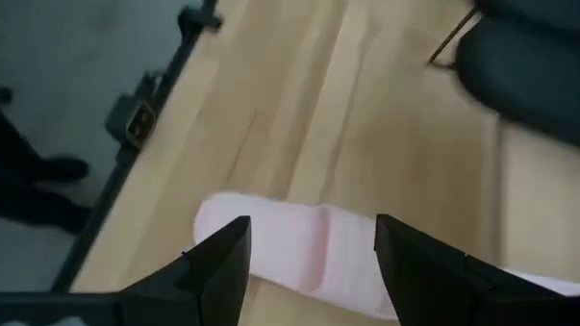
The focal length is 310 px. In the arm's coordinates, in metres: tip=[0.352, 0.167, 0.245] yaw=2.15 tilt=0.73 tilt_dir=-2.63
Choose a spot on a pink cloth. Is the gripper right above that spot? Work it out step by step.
Pink cloth: at (290, 244)
Going straight down, the gripper lands at: (279, 271)
Gap right in the picture ≈ 0.012 m
Gap up in the picture ≈ 0.027 m
Picture right, in the arm's axes = (cos(yaw), sin(yaw)) = (cos(2.15), sin(2.15)) = (-0.547, 0.837)
Picture up, in the arm's axes = (-sin(yaw), cos(yaw)) = (-0.837, -0.547)
Move = gap right * picture right + gap up * picture up = 0.012 * (-0.547, 0.837) + 0.027 * (-0.837, -0.547) = (-0.029, -0.005) m
Target = tip + move = (0.352, 0.167) + (-0.029, -0.005) = (0.323, 0.162) m
Distance to move = sqrt((-0.029)^2 + (-0.005)^2) = 0.029 m
Lined up (within 0.02 m)? 0.029 >= 0.02, so no
